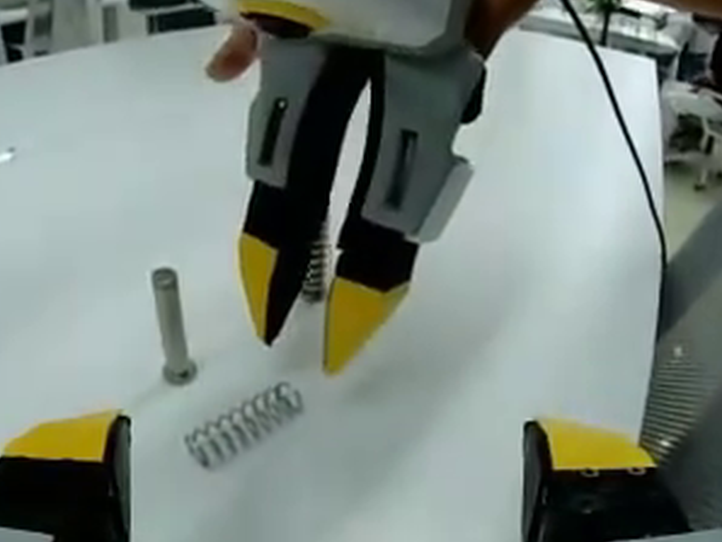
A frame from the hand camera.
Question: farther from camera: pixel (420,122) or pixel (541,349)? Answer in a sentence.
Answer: Comparing pixel (420,122) with pixel (541,349), the object at greater depth is pixel (541,349).

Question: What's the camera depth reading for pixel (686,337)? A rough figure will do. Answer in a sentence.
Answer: The depth at pixel (686,337) is 275 mm.

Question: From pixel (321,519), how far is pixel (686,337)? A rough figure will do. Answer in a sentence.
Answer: Going straight from pixel (321,519) to pixel (686,337) covers 243 mm.

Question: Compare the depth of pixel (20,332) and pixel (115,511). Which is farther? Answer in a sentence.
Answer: Comparing pixel (115,511) and pixel (20,332), the more distant object is pixel (20,332).

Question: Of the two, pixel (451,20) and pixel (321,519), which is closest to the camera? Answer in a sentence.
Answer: Measured from the camera, the closer of pixel (451,20) and pixel (321,519) is pixel (451,20).

